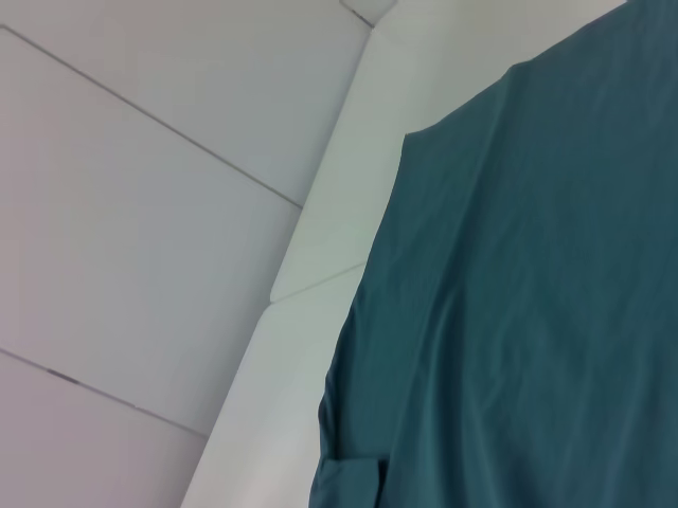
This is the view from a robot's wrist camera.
Prompt: Find the distance between pixel (337, 92) and the camera. (in centimeters)
Response: 114.2 cm

Prompt: Checking: how far is pixel (59, 214) from my camera right now? (in centimeters)
Response: 90.5 cm

Prompt: Next, the distance between pixel (511, 380) and pixel (302, 276). (in centimeters)
Response: 50.0 cm

Prompt: Find the distance between pixel (337, 92) and pixel (105, 83). (in centimeters)
Response: 38.9 cm

Prompt: What's the range from the camera to pixel (344, 423)? (in centimeters)
Response: 58.1 cm

Prompt: Determine the distance from pixel (344, 423) to pixel (279, 86). (in centimeters)
Response: 68.4 cm

Prompt: distance camera pixel (105, 83)
(in centimeters)
Response: 95.7 cm

Prompt: How far off is pixel (302, 276) from whoever took this picture? (in centimeters)
Response: 89.0 cm

